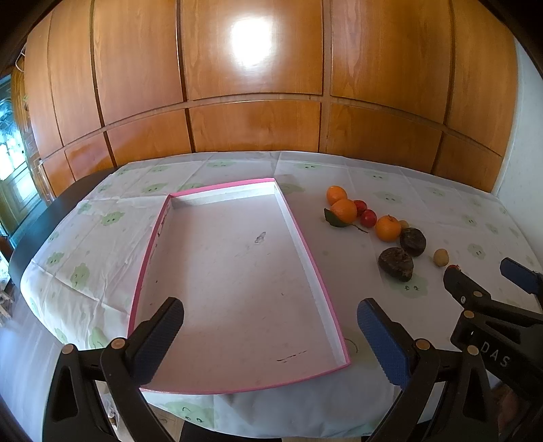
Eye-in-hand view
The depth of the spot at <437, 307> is 18.9 centimetres.
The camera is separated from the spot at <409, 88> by 35.9 centimetres.
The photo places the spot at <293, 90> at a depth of 43.6 centimetres.
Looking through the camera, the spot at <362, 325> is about 9.5 centimetres away.
